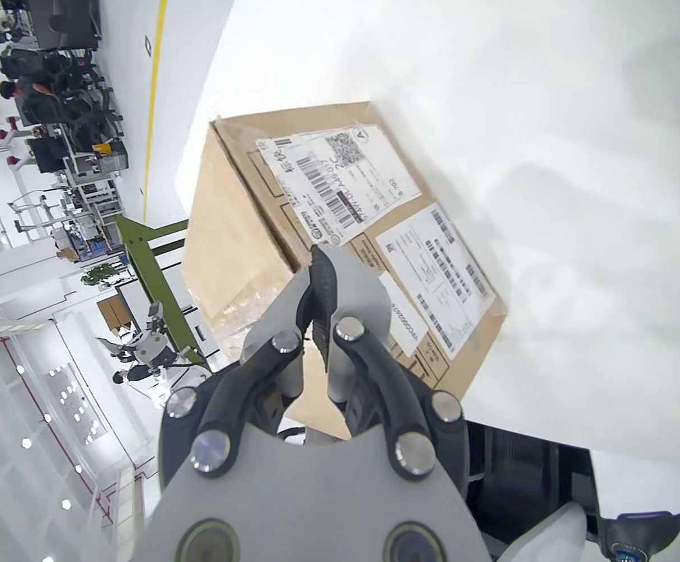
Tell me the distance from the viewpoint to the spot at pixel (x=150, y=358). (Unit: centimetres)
Approximately 56.0 centimetres.
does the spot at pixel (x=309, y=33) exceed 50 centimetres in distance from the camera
no
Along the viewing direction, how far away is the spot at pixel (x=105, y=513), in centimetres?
Somewhere near 445.7 centimetres.
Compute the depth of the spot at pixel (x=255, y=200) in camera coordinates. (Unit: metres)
Its depth is about 0.155 metres.
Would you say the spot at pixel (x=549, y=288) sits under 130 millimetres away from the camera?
no
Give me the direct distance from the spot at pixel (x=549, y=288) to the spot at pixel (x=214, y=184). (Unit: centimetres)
27.1 centimetres
